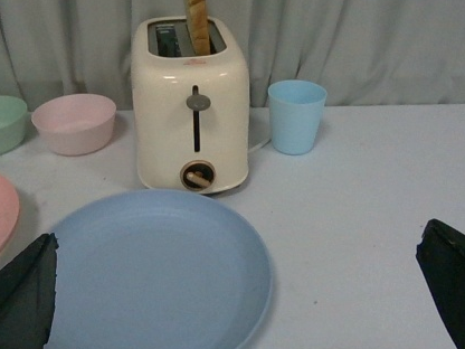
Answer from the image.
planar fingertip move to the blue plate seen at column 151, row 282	3.9 centimeters to the left / 25.5 centimeters down
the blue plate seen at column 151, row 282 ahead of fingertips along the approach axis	21.5 centimeters
